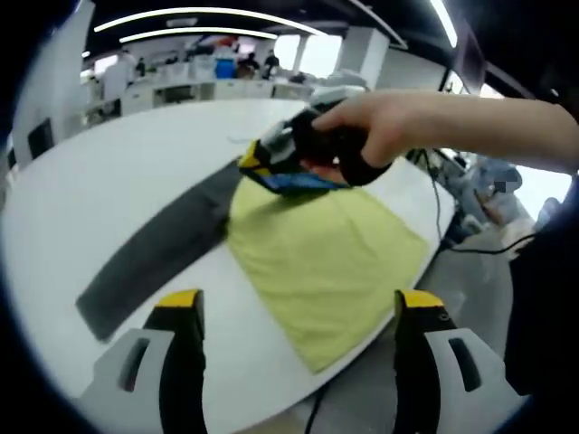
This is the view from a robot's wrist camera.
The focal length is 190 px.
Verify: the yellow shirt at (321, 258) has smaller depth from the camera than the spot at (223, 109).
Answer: Yes
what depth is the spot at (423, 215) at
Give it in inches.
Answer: Approximately 18.4 inches
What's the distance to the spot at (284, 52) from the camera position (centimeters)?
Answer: Approximately 417.9 centimeters
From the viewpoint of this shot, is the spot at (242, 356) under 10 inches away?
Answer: Yes
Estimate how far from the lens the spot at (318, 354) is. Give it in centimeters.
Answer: Approximately 18.0 centimeters
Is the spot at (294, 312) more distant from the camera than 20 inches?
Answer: No
